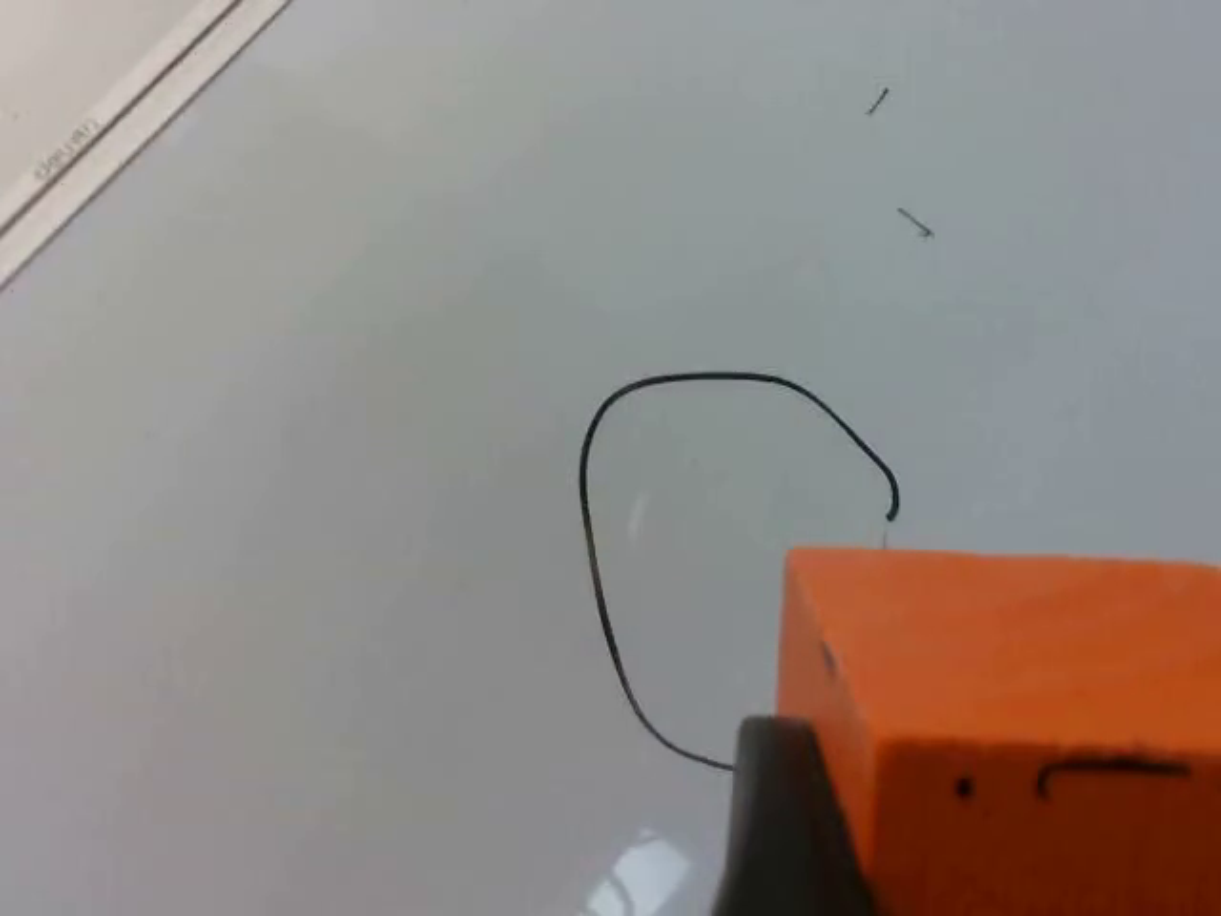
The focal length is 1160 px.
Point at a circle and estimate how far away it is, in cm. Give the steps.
Location: (724, 556)
Edges: (626, 660), (796, 401)
Size in the image = √((796 − 626)² + (660 − 401)²) = 310 px
Actual size ≈ 8.7 cm
Depth = focal length × actual size / size in the image = 1160 × 8.7 / 310 = 32.6 cm
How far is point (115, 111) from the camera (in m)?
0.320
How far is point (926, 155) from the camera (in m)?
0.351
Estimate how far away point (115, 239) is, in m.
0.311
